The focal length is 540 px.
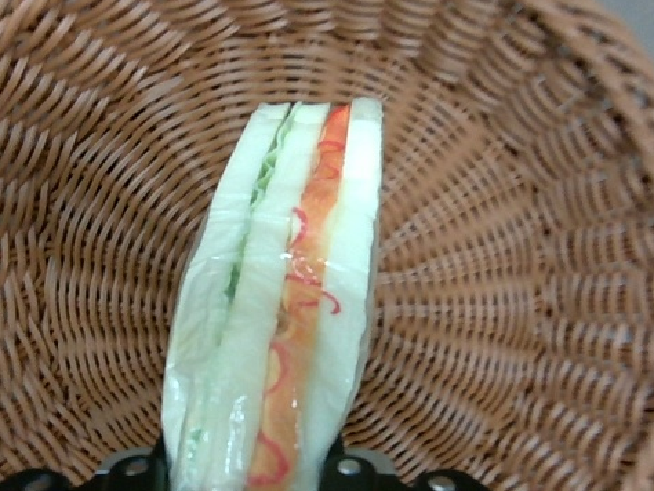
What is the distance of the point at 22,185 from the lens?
8.27 inches

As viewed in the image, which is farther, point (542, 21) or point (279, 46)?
point (279, 46)

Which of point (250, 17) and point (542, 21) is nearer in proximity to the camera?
point (542, 21)

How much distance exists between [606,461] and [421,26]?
175mm

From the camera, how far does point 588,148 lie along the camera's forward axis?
194 millimetres

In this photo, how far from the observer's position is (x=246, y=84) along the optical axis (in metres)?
0.215

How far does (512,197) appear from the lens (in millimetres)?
224

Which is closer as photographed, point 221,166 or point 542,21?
point 542,21

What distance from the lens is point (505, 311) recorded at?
0.227 m

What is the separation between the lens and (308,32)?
214 mm

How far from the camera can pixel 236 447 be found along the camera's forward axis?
12.4cm

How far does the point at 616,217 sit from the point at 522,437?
0.100 m

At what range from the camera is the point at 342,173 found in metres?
0.164

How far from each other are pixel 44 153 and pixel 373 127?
0.441 ft

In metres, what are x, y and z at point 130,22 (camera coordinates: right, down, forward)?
(-0.072, -0.081, 0.192)

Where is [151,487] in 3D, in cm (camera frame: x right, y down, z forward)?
(-3.7, 5.0, 10.8)

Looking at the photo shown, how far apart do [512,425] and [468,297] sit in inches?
2.41

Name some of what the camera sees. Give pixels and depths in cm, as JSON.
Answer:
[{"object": "triangular white-bread sandwich", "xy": [283, 327], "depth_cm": 13.8}]
